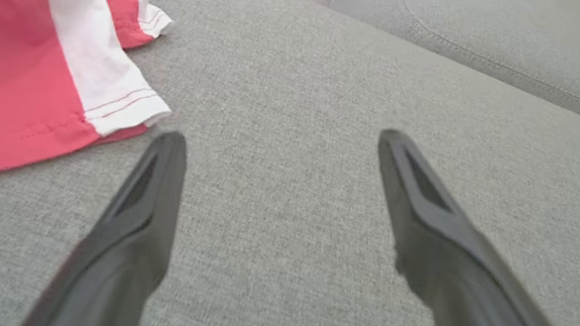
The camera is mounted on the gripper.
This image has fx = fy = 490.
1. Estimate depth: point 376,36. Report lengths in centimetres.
41.5
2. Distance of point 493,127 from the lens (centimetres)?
34.8
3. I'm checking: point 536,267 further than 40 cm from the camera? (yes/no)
no
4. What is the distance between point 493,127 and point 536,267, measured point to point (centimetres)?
12.3
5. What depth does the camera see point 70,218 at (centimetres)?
18.4
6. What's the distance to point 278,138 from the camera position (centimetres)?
25.4
